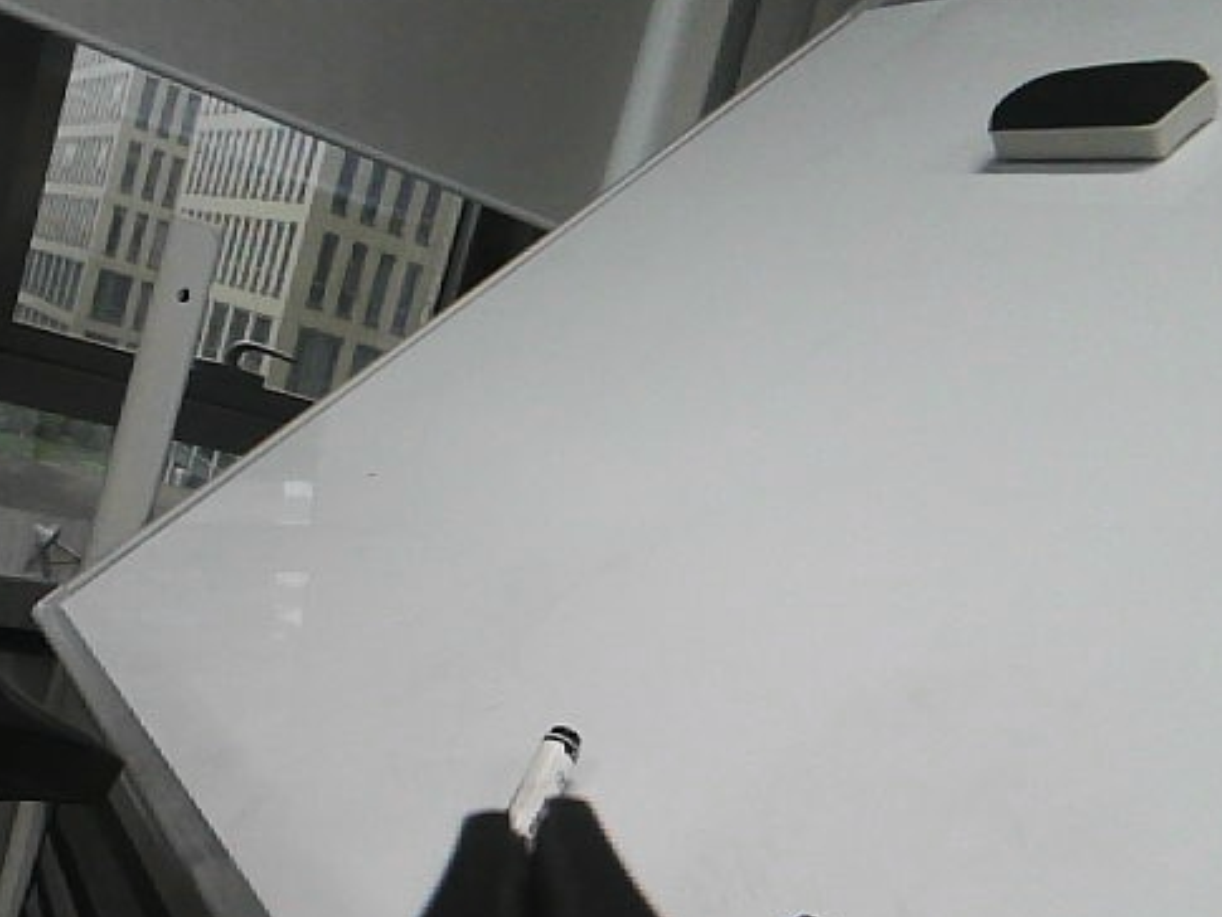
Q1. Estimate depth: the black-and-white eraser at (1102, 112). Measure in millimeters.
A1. Approximately 665mm.

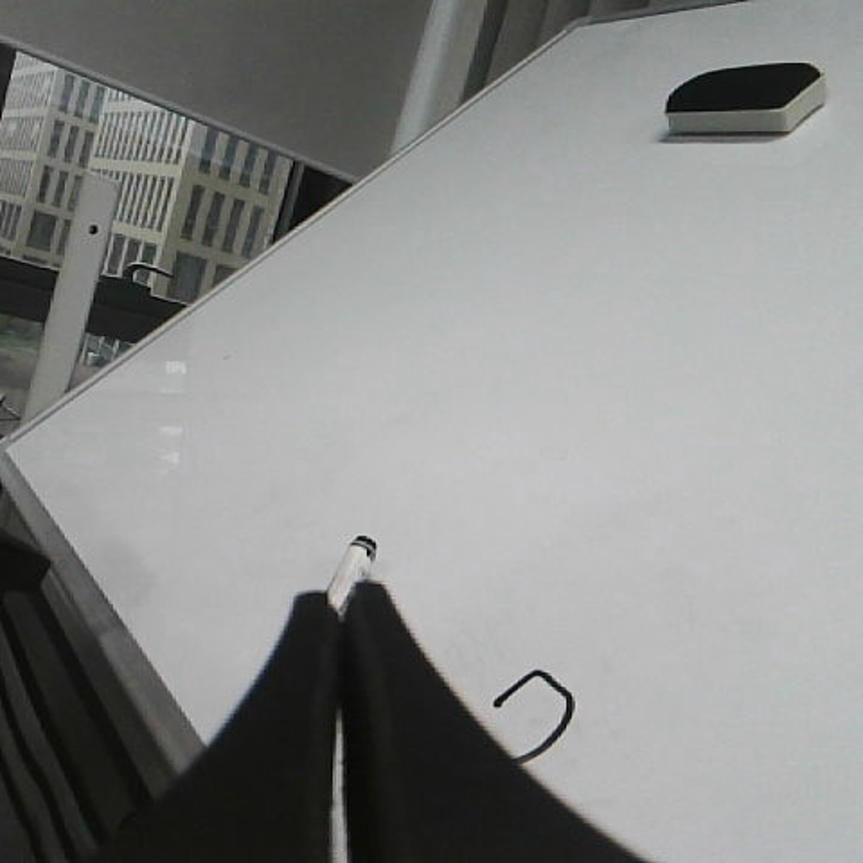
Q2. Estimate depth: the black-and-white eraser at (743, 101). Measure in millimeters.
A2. Approximately 666mm.

